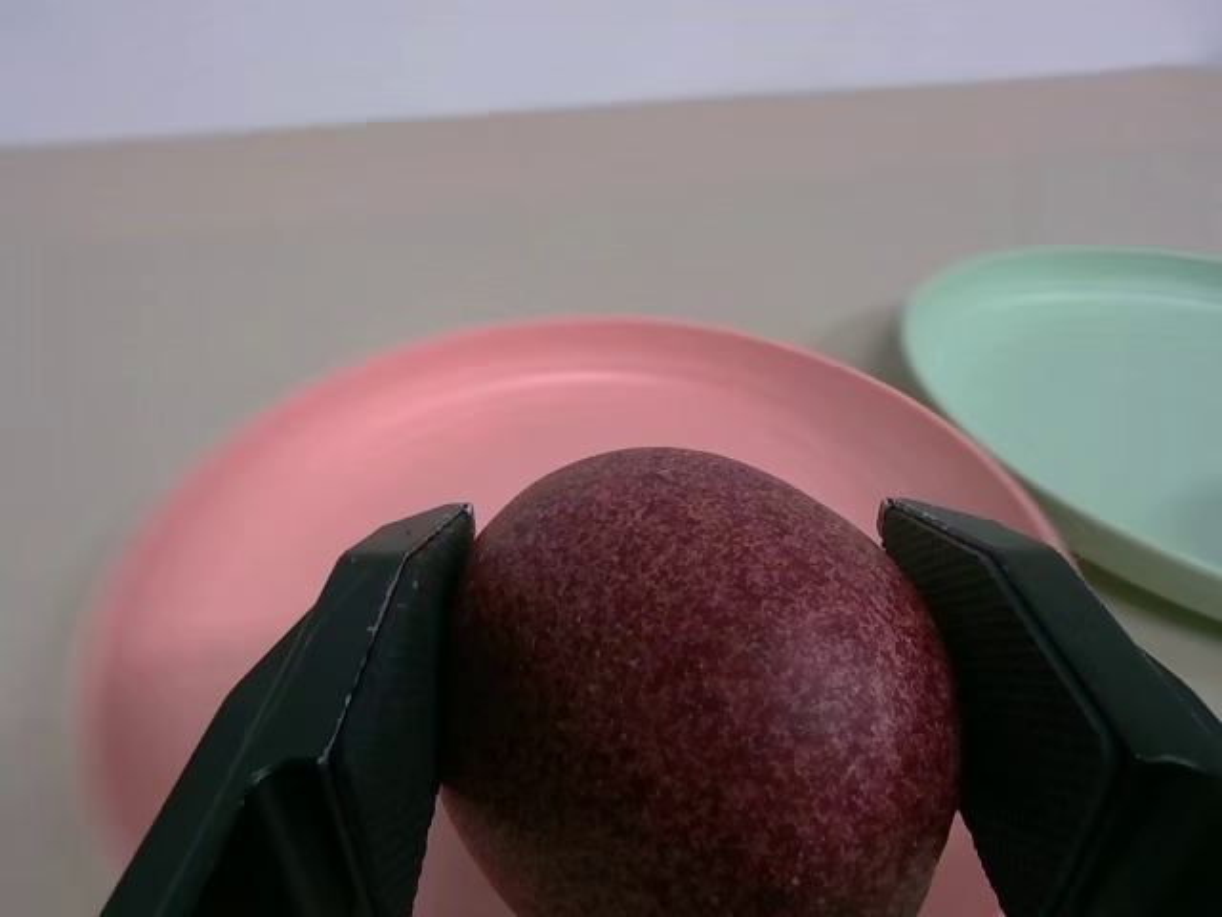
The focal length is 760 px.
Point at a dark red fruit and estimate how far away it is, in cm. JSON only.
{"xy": [707, 717], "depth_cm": 6.6}
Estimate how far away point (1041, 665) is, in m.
0.065
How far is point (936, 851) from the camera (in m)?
0.069
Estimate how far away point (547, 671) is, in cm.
7.2
